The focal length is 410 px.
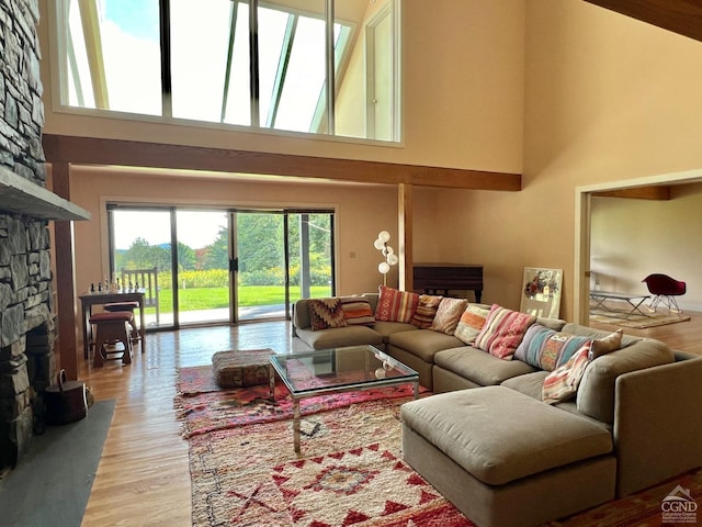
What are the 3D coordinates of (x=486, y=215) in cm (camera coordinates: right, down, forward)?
(235, -83, 709)

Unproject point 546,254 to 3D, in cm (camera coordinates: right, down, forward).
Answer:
(285, -14, 595)

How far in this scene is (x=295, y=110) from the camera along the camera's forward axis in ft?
21.4

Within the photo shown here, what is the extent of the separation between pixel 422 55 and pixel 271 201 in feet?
10.6

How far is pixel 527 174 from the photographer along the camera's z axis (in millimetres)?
6266

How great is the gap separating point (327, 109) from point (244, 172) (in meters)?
1.47

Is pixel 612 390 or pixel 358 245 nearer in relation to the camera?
pixel 612 390

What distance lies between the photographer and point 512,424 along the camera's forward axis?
2.01m

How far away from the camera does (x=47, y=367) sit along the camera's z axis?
321 centimetres

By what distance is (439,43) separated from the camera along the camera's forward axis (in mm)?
5793

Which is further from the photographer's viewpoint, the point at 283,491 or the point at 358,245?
the point at 358,245

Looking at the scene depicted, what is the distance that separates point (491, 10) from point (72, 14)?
18.3ft

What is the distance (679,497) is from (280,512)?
2.02 m

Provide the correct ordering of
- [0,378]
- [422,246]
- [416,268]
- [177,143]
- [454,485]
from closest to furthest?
[454,485] → [0,378] → [177,143] → [416,268] → [422,246]

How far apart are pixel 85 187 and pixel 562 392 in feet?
20.7

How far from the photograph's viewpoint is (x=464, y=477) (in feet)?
6.39

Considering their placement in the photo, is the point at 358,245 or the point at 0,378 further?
the point at 358,245

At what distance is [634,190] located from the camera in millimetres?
7465

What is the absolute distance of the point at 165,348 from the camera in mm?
5273

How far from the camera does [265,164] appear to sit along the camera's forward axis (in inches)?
193

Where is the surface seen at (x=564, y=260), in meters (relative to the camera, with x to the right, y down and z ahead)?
(2.98, -0.04, 5.70)

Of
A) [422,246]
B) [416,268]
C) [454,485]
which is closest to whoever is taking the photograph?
[454,485]

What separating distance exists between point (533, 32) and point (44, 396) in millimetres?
7412
